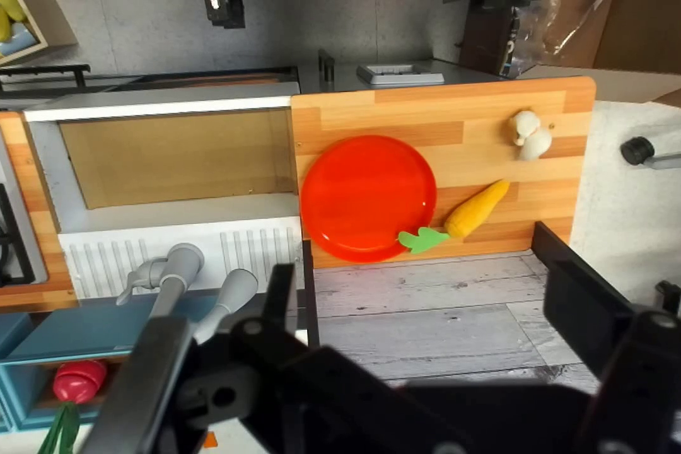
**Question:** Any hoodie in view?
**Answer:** no

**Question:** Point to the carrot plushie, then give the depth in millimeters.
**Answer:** (478, 209), 641 mm

